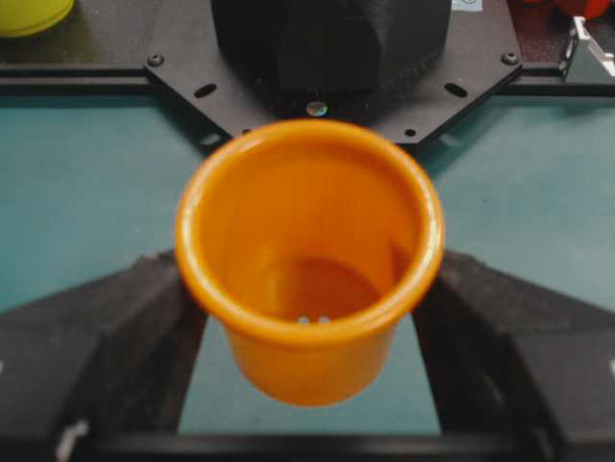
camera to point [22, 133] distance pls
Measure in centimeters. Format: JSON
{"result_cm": 27.8}

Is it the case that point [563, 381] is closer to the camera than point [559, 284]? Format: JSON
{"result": true}

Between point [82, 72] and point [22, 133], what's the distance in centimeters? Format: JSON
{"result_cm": 4.4}

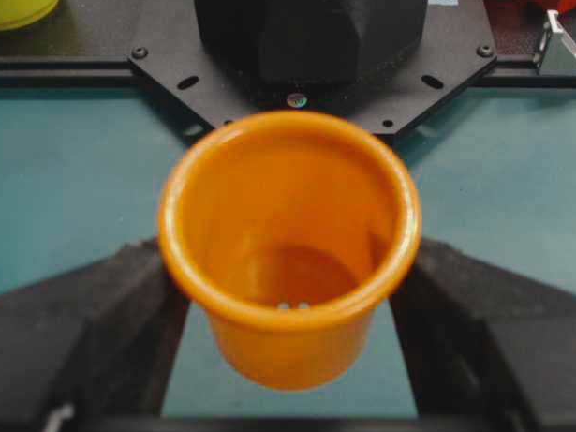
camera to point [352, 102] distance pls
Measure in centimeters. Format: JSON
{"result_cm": 27.0}

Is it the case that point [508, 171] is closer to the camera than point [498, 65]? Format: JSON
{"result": true}

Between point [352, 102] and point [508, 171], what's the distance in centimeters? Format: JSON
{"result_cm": 7.3}

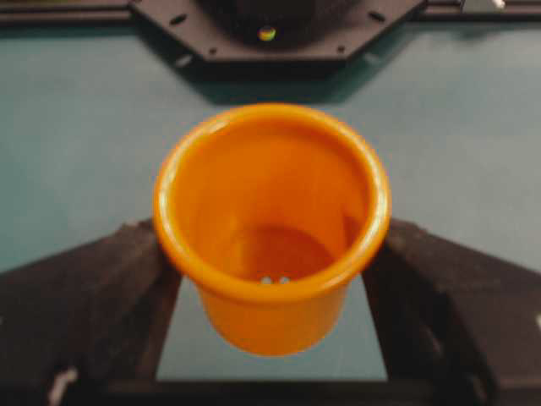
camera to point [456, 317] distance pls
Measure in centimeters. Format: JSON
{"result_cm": 8.9}

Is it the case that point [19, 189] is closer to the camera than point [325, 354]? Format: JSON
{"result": false}

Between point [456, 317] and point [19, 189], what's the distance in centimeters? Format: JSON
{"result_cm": 23.4}

